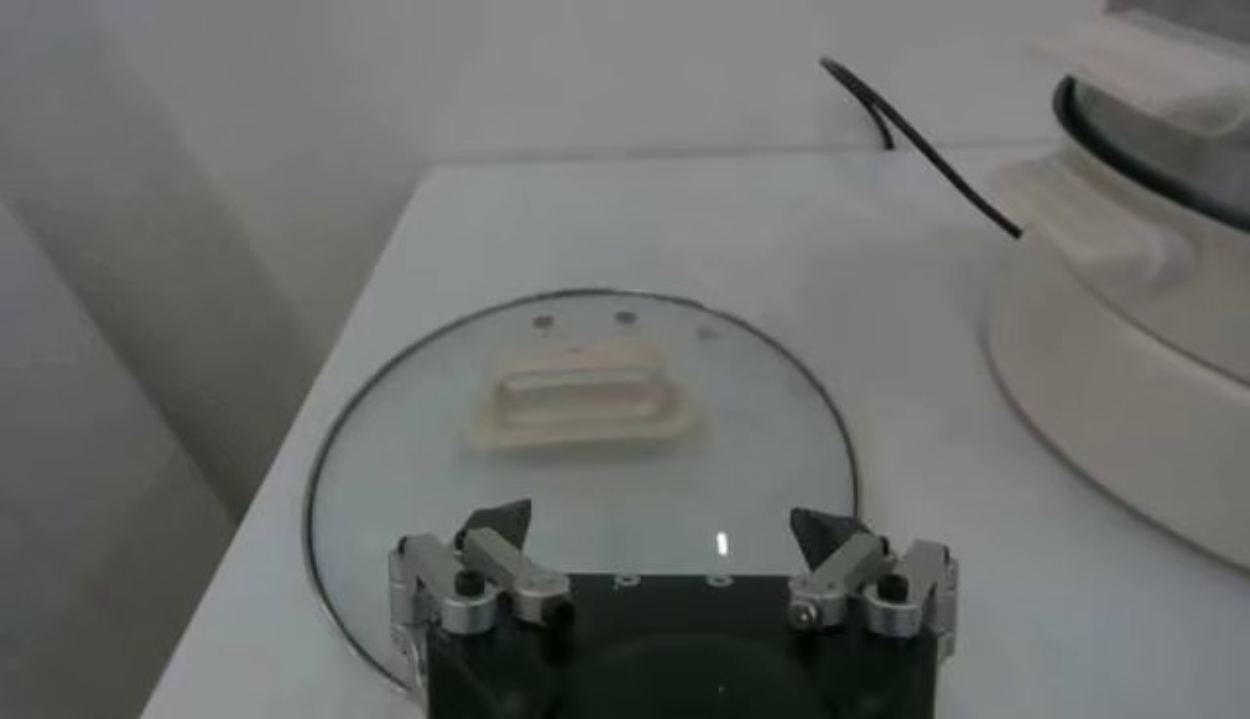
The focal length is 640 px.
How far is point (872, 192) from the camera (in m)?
0.57
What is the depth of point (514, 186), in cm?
58.5
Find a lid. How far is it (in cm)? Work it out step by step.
Position in the image: (600, 403)
Edge pixels: (306, 527), (824, 393)
Span in the image = √((824 - 306)² + (527 - 393)²) = 535 px
Physical span ≈ 28.4 cm
Depth = focal length × physical span / span in the image = 640 × 28.4 / 535 = 34.0 cm
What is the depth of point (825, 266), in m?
0.48
